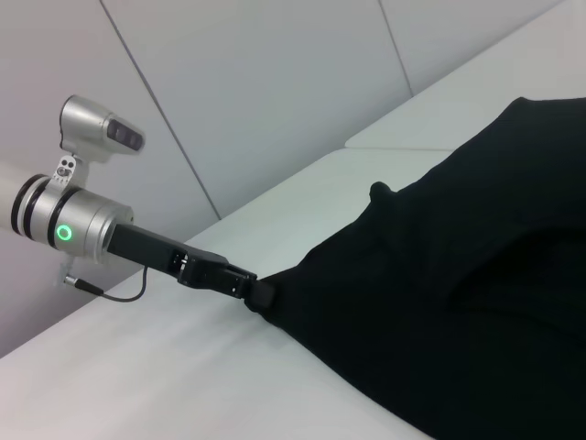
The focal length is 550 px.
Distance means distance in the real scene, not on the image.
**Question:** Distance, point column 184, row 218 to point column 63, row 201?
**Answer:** 39.8 cm

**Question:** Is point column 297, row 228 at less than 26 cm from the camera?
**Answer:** No

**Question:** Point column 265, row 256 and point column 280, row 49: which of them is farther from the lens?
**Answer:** Point column 280, row 49

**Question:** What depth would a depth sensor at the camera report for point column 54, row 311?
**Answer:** 78.7 cm

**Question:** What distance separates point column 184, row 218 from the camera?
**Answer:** 83.7 cm

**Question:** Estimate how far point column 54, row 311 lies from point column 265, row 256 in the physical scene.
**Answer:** 36.1 cm

